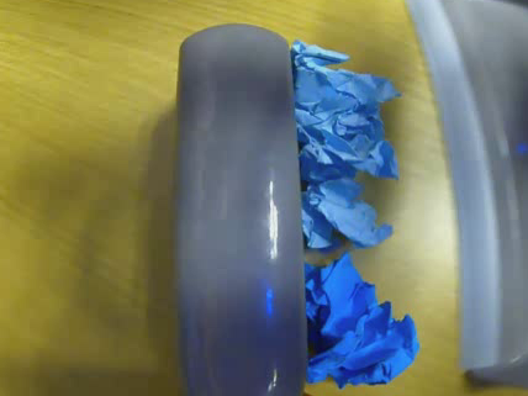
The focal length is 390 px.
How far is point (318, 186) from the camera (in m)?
0.140
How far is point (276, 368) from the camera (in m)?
0.102
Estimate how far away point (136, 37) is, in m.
0.164
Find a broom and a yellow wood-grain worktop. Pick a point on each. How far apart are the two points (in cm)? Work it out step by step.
Broom: at (238, 235), depth ≈ 10.9 cm
Yellow wood-grain worktop: at (11, 174), depth ≈ 16.2 cm
Difference in the image plane ≈ 11.2 cm
Depth difference = 16.2 - 10.9 = 5.3 cm
Total distance = √(difference in the image plane² + depth difference²) = √(11.2² + 5.3²) = 12.4 cm
